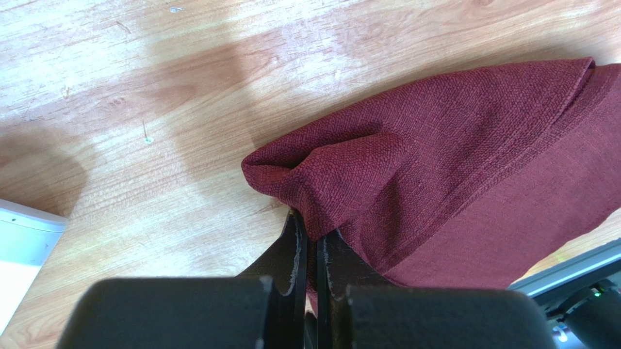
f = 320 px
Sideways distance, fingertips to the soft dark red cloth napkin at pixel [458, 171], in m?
About 0.070 m to the right, I think.
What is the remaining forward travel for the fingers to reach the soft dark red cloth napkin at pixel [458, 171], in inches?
About 0.8 in, forward only.
